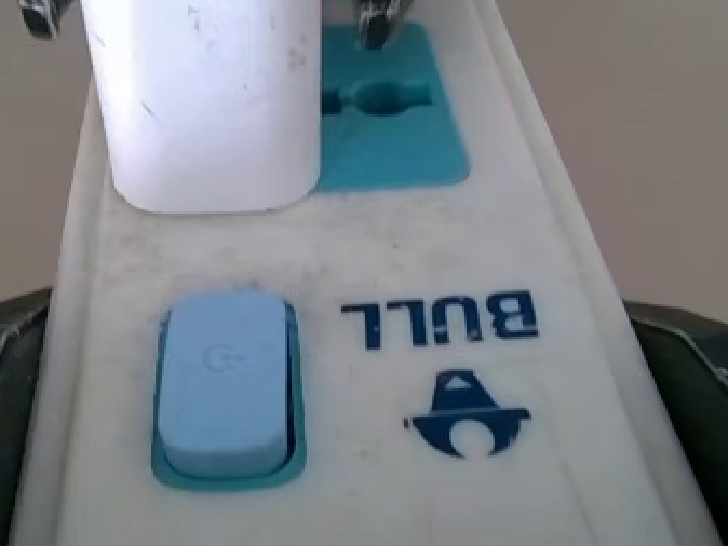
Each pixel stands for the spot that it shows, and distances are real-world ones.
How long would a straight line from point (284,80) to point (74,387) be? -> around 3.6 cm
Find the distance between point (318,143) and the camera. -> around 9.3 cm
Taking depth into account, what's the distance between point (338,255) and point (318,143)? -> around 1.4 cm
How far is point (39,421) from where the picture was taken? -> around 7.3 cm
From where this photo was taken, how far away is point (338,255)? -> around 8.8 cm
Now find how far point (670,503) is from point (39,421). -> around 5.3 cm
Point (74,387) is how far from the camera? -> around 7.6 cm
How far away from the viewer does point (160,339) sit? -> around 7.8 cm
